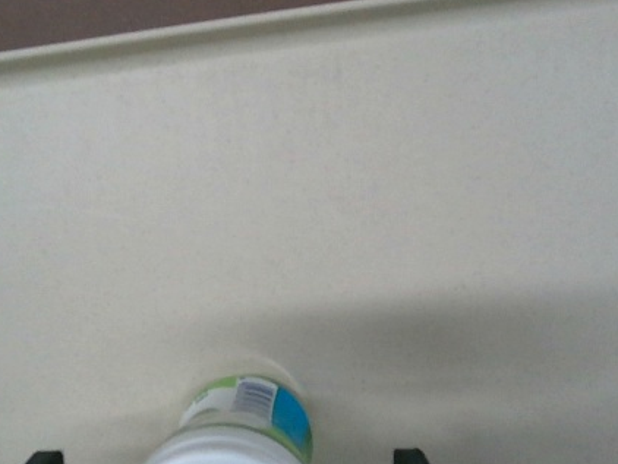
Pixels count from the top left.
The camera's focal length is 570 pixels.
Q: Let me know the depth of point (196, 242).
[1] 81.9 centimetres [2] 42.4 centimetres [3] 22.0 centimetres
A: 3
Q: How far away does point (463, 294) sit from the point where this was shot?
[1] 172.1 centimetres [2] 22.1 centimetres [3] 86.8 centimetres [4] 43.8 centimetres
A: 2
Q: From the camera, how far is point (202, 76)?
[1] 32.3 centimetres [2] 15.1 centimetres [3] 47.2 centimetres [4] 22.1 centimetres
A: 4
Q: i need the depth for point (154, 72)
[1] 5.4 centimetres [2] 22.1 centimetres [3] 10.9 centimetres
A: 2
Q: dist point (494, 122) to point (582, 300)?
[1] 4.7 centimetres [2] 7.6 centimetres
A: 2
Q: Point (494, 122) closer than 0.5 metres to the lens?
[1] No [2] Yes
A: 2
